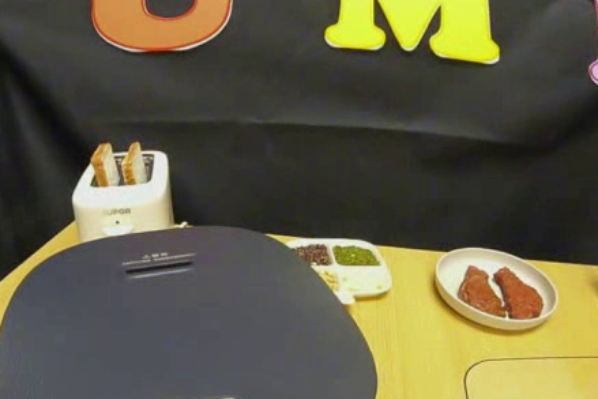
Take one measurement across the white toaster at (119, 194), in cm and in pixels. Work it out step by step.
Actual span ≈ 12.1 cm
Edges: (72, 202), (169, 187)
Span in pixels = √((169 - 72)² + (202 - 187)²) = 98 px
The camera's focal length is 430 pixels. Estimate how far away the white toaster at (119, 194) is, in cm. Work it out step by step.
Distance from the camera = focal length × actual span / span in pixels = 430 × 12.1 / 98 = 53.1 cm
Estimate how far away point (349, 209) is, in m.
0.788
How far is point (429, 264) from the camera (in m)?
0.619
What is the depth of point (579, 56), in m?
0.552
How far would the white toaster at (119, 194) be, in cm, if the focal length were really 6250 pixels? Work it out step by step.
Distance from the camera = focal length × actual span / span in pixels = 6250 × 12.1 / 98 = 771.7 cm
